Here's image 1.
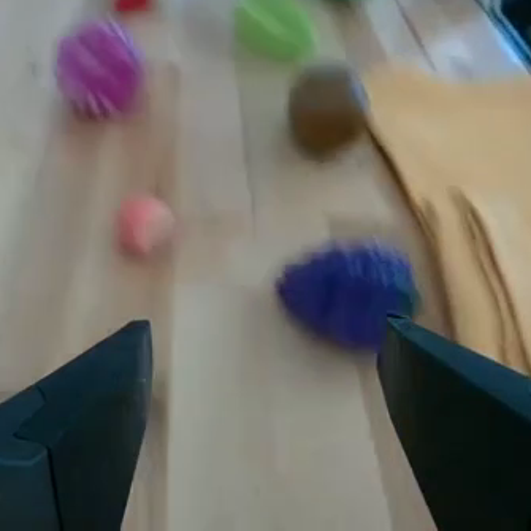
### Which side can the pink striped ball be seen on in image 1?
left

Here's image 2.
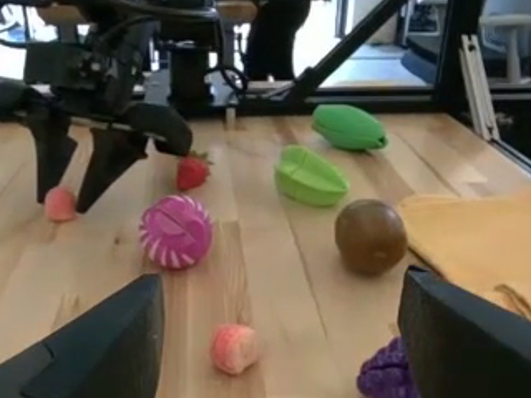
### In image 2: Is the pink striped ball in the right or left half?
left

